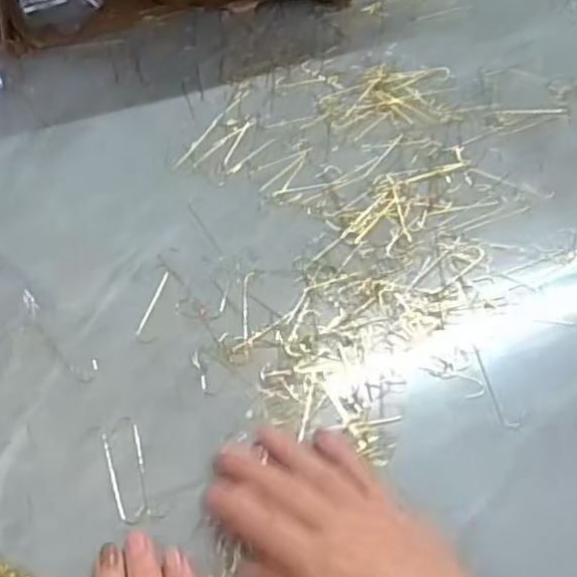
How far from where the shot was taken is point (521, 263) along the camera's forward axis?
49.9 cm

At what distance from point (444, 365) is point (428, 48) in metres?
0.339

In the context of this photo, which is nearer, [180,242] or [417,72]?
[180,242]

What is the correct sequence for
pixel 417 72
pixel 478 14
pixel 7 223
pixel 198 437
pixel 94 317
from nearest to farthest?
pixel 198 437
pixel 94 317
pixel 7 223
pixel 417 72
pixel 478 14

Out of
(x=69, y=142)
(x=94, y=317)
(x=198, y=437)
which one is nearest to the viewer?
(x=198, y=437)

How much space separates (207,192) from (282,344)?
148mm

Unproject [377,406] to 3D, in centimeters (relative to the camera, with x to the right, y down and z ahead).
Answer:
(5.0, 6.9, 42.5)

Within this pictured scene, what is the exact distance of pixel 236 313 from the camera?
0.459 metres

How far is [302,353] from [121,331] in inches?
4.54

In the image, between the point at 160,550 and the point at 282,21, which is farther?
the point at 282,21

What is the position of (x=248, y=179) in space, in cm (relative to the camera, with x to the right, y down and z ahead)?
(-3.3, -8.4, 53.9)

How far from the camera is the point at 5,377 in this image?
42.3 cm

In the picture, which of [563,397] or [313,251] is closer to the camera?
[563,397]

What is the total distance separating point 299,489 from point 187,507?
0.207ft

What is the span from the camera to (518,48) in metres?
0.665

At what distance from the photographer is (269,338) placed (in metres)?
0.447

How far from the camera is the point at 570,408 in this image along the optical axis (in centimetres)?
43.9

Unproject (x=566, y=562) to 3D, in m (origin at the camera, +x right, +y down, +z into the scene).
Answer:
(0.144, 0.143, 0.392)

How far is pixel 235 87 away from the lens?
606mm

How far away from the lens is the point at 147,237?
1.629 feet

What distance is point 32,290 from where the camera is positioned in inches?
18.15

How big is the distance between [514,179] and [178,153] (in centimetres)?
25.9

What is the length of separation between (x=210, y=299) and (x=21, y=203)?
0.169m
